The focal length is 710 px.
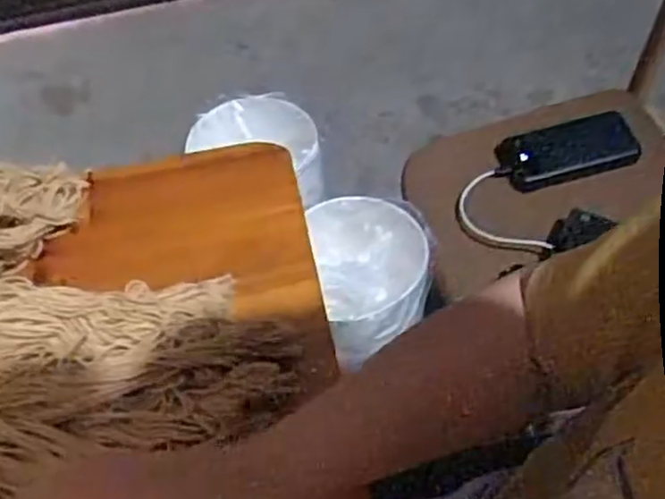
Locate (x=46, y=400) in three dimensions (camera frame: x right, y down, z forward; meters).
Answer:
(-0.144, 0.076, 0.357)

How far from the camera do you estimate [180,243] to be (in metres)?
0.484

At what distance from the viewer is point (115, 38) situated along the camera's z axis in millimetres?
1604

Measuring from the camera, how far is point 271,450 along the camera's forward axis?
0.369 m

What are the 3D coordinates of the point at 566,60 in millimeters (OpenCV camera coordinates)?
(509, -412, 1538)

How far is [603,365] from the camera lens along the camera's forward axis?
33.2 cm

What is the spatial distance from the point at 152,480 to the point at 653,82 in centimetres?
78.4

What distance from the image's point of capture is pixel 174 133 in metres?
1.637

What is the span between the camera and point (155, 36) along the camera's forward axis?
1597mm

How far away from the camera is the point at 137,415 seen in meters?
0.360

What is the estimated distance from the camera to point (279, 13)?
1.666 meters

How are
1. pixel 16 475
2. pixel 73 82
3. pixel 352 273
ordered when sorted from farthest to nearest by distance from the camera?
pixel 73 82, pixel 352 273, pixel 16 475

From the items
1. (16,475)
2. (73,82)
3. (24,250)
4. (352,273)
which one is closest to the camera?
(16,475)

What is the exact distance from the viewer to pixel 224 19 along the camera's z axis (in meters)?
1.592

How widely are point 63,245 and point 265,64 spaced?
46.88 inches

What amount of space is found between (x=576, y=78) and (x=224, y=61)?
0.776m

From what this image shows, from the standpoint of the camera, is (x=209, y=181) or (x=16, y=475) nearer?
(x=16, y=475)

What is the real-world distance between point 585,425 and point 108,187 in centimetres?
35.1

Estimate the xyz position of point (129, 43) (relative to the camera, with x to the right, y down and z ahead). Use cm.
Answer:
(-45.8, -46.4, 159.1)

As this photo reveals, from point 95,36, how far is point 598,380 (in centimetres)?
153.6

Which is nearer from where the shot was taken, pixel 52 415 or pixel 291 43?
pixel 52 415

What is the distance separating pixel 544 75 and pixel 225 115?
2.917ft

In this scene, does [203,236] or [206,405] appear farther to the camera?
[203,236]
